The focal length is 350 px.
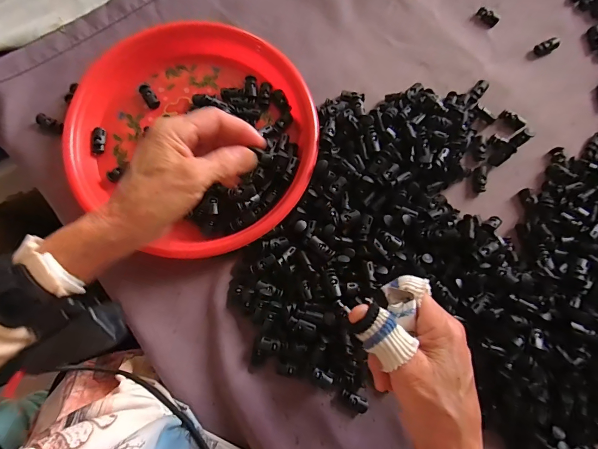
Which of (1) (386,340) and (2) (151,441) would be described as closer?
(1) (386,340)

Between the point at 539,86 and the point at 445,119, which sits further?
the point at 539,86

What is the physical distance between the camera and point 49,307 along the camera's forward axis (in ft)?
0.757

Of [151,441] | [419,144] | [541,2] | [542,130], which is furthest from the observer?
[541,2]

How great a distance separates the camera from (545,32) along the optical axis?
1.471ft

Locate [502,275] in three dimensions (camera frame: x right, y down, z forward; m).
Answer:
(0.190, 0.048, 0.336)

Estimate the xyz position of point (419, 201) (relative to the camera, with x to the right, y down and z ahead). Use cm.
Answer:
(12.3, -2.3, 36.5)

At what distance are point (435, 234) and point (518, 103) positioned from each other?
0.202m

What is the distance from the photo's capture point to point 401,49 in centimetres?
42.2

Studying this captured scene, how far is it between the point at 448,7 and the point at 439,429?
18.11 inches

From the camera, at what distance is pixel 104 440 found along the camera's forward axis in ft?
0.849

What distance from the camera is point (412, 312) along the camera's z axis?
0.247 metres

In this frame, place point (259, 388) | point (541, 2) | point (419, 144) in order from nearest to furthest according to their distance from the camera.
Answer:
point (259, 388)
point (419, 144)
point (541, 2)

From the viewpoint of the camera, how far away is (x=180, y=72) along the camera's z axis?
394 millimetres

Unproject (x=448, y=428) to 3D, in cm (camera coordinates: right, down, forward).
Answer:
(9.0, 12.3, 21.5)

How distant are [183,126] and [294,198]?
14.0cm

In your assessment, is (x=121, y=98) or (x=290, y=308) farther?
(x=121, y=98)

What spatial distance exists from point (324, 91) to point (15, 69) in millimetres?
351

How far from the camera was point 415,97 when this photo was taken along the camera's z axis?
0.398m

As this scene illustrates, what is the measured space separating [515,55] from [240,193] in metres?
0.376

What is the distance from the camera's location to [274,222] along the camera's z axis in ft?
1.124

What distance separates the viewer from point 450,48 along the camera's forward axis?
42.2 cm

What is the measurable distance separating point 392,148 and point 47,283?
1.052 ft
